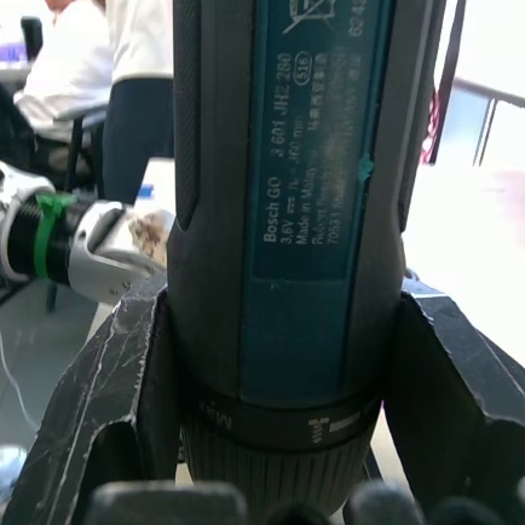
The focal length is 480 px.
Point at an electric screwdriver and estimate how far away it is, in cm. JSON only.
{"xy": [305, 44], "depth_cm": 5.5}
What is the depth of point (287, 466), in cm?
7.6
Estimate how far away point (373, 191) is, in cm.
6.1
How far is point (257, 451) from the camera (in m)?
0.075
